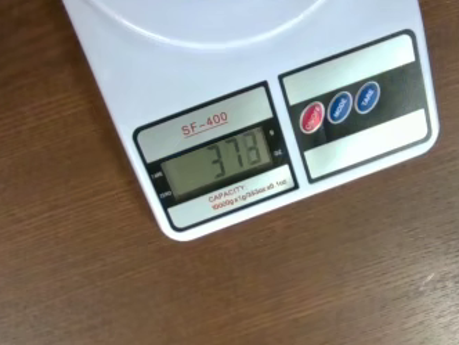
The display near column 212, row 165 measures 2.0 centimetres across.
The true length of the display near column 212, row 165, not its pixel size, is 5.1 centimetres.
